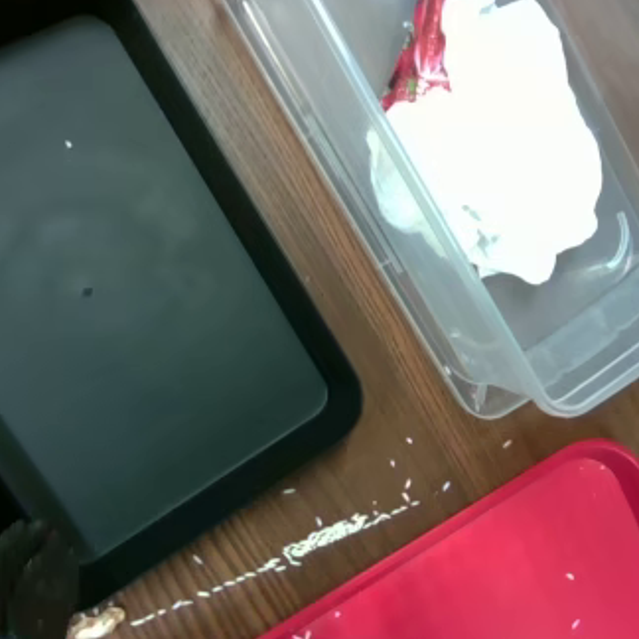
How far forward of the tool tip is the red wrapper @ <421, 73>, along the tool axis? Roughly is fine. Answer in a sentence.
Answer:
In the pointing direction, the distance still to close between the jaws and the red wrapper @ <421, 73> is 0.32 m.
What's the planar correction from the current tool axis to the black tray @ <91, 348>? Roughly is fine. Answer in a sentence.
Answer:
The sideways and vertical offset from the gripper's axis to the black tray @ <91, 348> is 0.15 m left and 0.08 m down.
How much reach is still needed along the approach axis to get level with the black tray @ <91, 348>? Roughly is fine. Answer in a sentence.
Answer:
The gripper's remaining advance to be level with the black tray @ <91, 348> is 0.22 m.
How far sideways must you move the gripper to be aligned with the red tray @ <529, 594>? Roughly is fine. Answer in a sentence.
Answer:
The side-to-side move that centers the gripper on the red tray @ <529, 594> is 0.10 m right.
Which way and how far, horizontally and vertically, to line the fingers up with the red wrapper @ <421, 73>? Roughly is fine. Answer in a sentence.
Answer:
Lining the jaws up with the red wrapper @ <421, 73> requires a translation of 0.02 m right and 0.04 m up.
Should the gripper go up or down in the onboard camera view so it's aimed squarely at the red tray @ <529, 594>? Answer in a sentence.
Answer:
To point right at the red tray @ <529, 594>, the image-frame shift for the gripper is down.
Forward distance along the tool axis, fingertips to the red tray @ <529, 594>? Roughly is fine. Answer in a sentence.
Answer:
Projected onto the approach axis, the distance from the fingertips to the red tray @ <529, 594> comes to 0.22 m.
